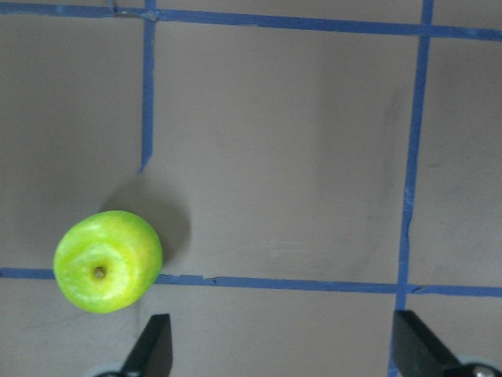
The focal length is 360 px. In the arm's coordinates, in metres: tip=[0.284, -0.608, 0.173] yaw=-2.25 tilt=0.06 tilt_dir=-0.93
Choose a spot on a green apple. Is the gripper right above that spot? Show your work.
Green apple: at (108, 255)
Where the gripper would land: (264, 241)
Gap right in the image ≈ -0.116 m
Gap up in the image ≈ 0.005 m, after correcting for the viewing angle (in raw pixels, the point is below the landing spot)
Image right, in the arm's axes = (cos(yaw), sin(yaw)) = (cos(-2.25), sin(-2.25)) = (-0.628, -0.778)
Image up, in the arm's axes = (-sin(yaw), cos(yaw)) = (0.778, -0.628)
Move = gap right · image right + gap up · image up = -0.116 · (-0.628, -0.778) + 0.005 · (0.778, -0.628) = (0.077, 0.087) m
New position = tip + move = (0.284, -0.608) + (0.077, 0.087) = (0.361, -0.521) m
Length of the move = √(0.077² + 0.087²) = 0.116 m
Lined up (within 0.02 m)? 0.116 ≥ 0.02, so no
